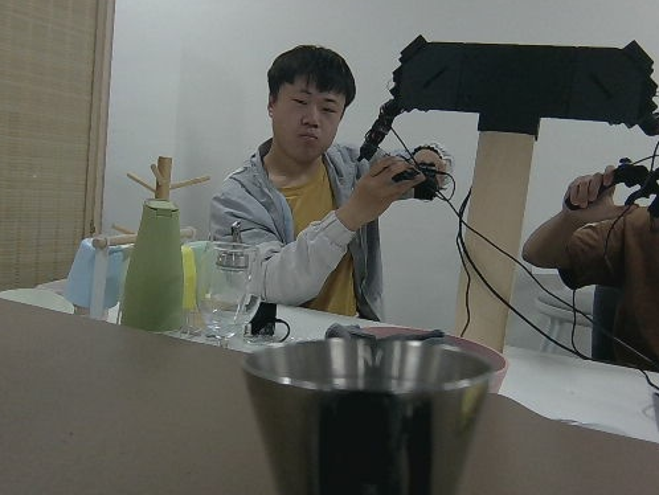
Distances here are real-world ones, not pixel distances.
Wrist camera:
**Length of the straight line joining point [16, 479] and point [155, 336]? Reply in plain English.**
The vector from point [16, 479] to point [155, 336] has a length of 12 inches.

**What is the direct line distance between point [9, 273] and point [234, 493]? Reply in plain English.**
As the crow flies, point [9, 273] to point [234, 493] is 64 inches.

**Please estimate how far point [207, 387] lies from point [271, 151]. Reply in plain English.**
Point [271, 151] lies at a distance from point [207, 387] of about 40 inches.

